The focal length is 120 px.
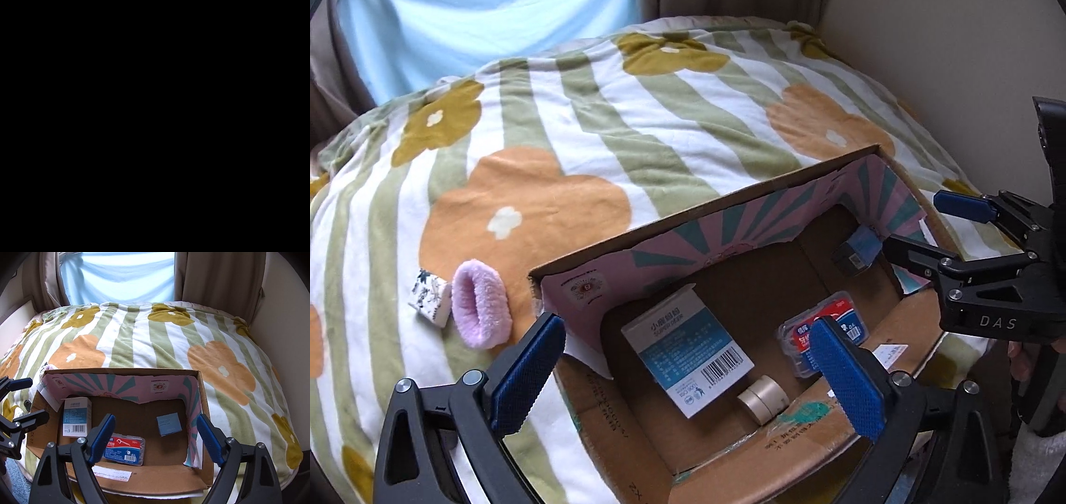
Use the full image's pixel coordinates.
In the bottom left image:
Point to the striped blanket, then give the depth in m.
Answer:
(136,339), 0.424 m

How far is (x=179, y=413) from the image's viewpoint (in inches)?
9.10

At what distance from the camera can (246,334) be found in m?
0.531

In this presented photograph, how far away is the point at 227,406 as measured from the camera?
9.76 inches

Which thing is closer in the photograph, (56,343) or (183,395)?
(183,395)

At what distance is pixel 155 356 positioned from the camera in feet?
1.156

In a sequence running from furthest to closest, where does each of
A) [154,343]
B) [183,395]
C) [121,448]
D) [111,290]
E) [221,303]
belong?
[111,290]
[221,303]
[154,343]
[183,395]
[121,448]

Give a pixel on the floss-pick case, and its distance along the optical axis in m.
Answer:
(126, 447), 0.181 m

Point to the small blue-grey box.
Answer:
(168, 424)

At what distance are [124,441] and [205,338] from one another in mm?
464

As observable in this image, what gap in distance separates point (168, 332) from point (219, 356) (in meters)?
0.222

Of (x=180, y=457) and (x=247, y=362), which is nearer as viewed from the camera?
(x=180, y=457)

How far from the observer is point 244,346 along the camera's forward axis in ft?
1.434

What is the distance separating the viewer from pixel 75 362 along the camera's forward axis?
0.323m

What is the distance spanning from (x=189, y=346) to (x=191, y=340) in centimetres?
4.7

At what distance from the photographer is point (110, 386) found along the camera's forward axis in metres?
0.206

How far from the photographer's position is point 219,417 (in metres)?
0.231

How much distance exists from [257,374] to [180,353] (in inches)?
13.42

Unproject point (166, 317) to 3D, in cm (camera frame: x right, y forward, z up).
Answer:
(5.8, 52.8, 33.5)

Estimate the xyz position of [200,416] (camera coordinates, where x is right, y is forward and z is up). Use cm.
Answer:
(4.3, 10.4, -3.0)
